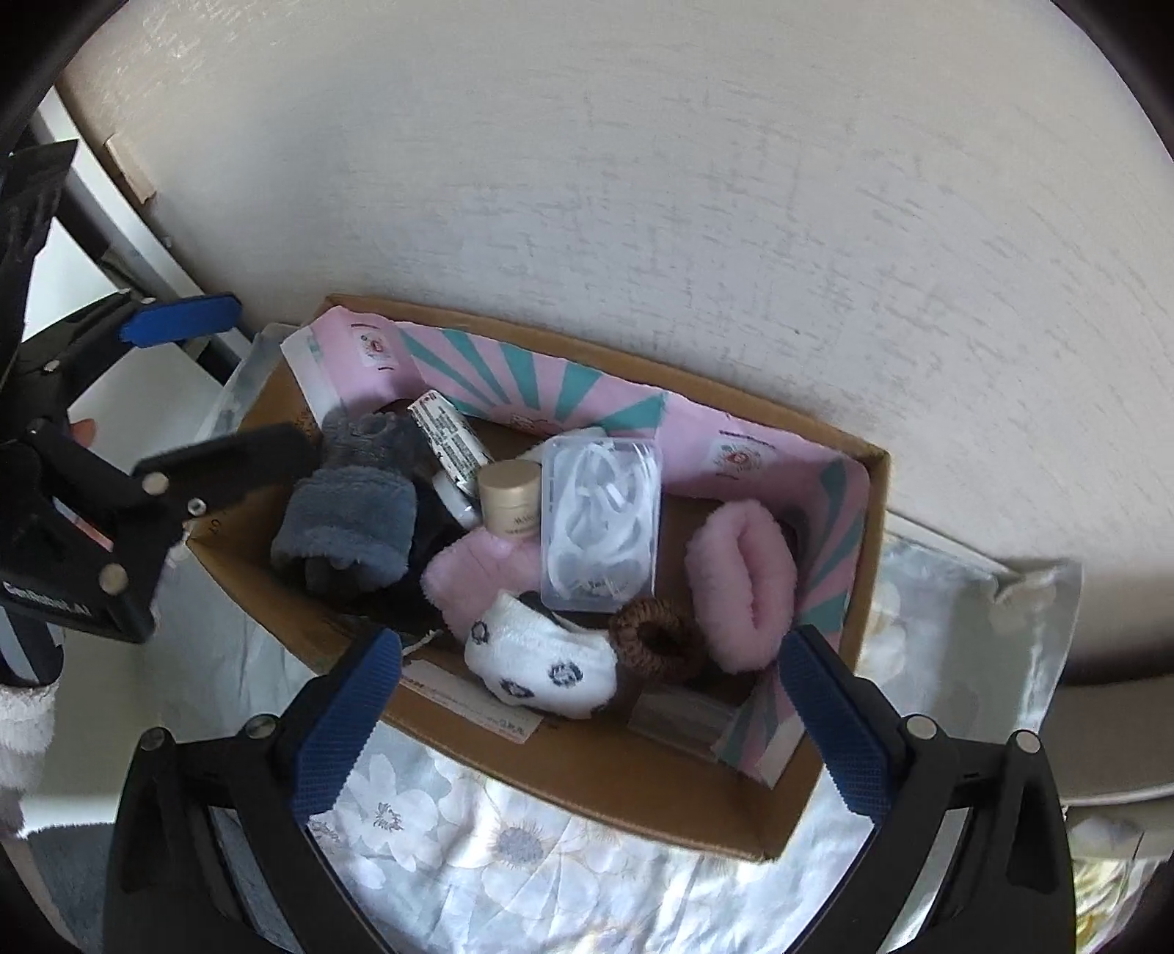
- Check which of the cardboard box at (596, 770) and the brown hair scrunchie at (658, 641) is farther from the camera.
= brown hair scrunchie
- Would the brown hair scrunchie at (658, 641) go between two walls 1.8 inches apart? Answer yes or no.
= Yes.
- How far does the camera sit from the floral sheet at (450, 859)? Use inches. Roughly is fine. Just the number.
= 8
